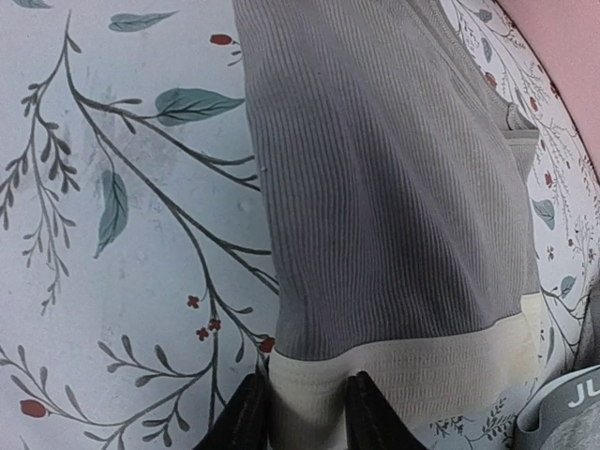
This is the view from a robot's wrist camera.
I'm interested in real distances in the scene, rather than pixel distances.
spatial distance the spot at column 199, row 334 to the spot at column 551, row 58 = 0.298 meters
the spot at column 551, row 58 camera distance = 0.177 meters
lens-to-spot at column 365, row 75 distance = 0.114 meters
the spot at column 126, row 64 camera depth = 0.091 meters
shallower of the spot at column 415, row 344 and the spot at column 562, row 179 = the spot at column 415, row 344
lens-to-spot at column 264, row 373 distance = 0.097 meters
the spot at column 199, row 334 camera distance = 0.092 meters
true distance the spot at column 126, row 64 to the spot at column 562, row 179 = 0.269 meters
